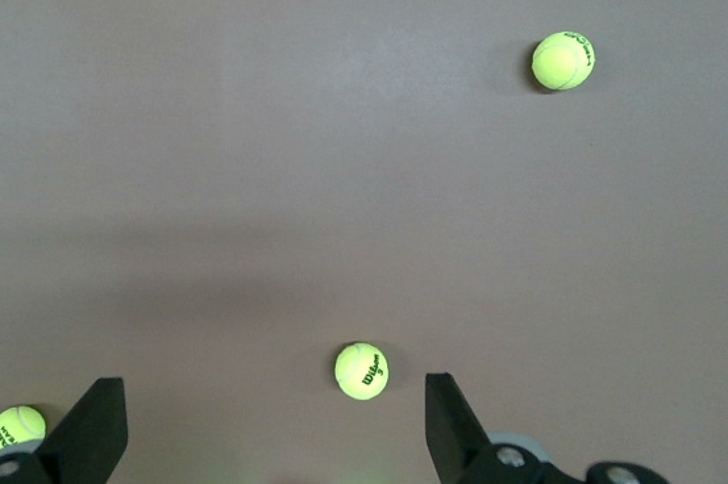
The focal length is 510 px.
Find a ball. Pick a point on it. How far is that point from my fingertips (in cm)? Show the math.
Where the fingertips would meet: pixel (276, 381), depth: about 16.4 cm
Ball: pixel (562, 59), depth: about 57.8 cm
Ahead = object depth - fingertip depth = 57.8 - 16.4 = 41.4 cm
Right of the fingertips: about 30.0 cm
Down from the fingertips: about -21.6 cm
Distance = sqrt(ahead^2 + right^2 + down^2) = sqrt(41.4^2 + 30.0^2 + (-21.6)^2) = 55.5 cm
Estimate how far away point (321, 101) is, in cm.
64.3
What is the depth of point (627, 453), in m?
0.704
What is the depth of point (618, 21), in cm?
62.6
